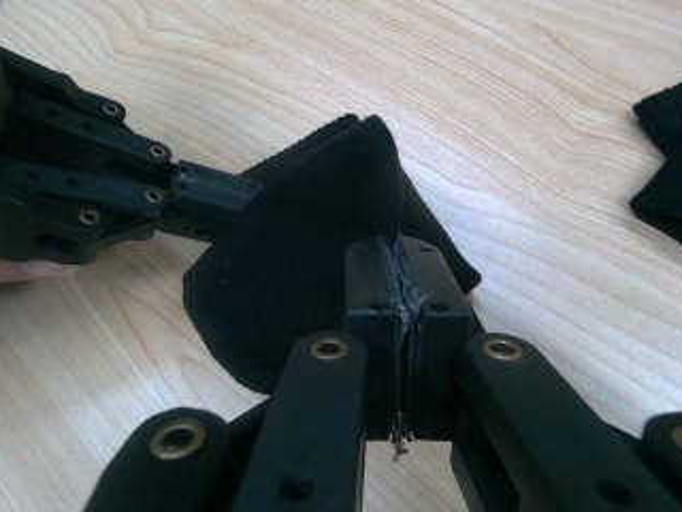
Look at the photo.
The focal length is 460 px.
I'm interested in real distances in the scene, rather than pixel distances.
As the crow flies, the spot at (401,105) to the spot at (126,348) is 16cm.
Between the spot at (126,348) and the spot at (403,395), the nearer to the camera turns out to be the spot at (403,395).
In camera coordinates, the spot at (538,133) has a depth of 20cm.
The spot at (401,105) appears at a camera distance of 22cm.
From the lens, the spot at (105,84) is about 26cm away.
